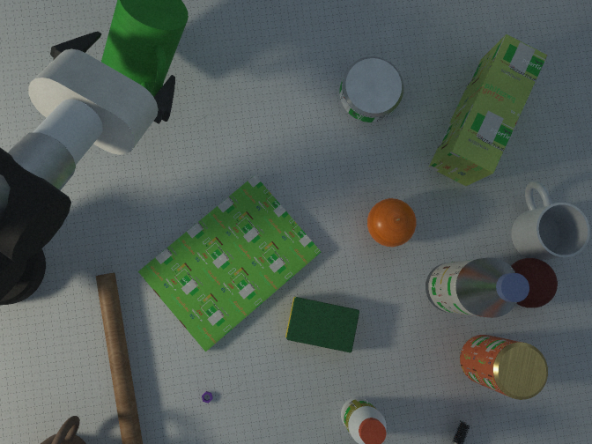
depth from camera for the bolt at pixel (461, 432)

The camera is 784mm from the bolt at pixel (461, 432).

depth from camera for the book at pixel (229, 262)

The camera is 790mm from the book at pixel (229, 262).

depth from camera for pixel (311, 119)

The camera is 835mm from pixel (311, 119).

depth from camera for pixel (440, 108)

The camera is 850mm from pixel (440, 108).

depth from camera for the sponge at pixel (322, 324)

The camera is 776mm from the sponge at pixel (322, 324).

